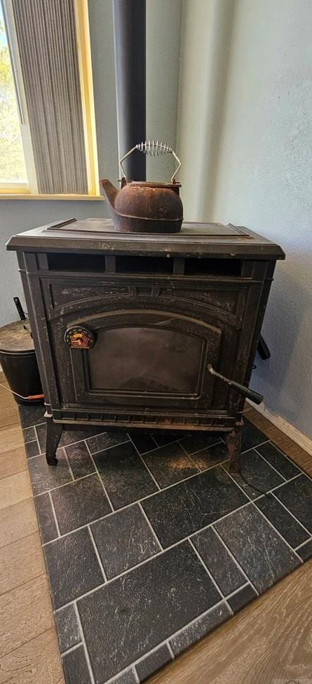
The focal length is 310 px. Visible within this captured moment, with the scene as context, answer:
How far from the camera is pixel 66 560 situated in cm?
91

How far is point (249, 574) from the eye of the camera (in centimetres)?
90

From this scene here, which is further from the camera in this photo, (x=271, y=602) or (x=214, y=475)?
(x=214, y=475)

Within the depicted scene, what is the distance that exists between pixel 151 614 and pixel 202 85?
2057 mm

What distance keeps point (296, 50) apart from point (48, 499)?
5.89 feet

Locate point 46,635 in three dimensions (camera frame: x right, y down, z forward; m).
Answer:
(-0.28, 0.74, 0.76)

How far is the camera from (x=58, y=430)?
1138mm

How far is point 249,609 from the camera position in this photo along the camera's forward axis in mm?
827

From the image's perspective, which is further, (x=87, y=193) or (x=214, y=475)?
(x=87, y=193)

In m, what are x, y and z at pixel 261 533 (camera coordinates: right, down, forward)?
(0.35, 0.63, 1.01)

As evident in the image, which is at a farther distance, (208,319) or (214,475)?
(214,475)

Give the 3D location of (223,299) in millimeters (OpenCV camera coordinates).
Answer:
(195, -121, 903)

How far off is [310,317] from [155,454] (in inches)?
33.2

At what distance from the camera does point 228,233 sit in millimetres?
1067

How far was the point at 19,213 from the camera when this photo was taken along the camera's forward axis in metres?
1.59

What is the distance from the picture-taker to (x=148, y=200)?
3.15ft

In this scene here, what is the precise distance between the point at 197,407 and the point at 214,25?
1611mm

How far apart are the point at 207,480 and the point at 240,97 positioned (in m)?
1.59

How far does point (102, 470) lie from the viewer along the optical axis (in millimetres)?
1207

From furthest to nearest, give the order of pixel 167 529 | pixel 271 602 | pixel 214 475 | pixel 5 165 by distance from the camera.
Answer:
pixel 5 165 > pixel 214 475 > pixel 167 529 > pixel 271 602

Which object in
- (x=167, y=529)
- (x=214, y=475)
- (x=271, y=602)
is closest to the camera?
(x=271, y=602)

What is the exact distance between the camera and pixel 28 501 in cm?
110

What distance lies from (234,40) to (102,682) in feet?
7.19
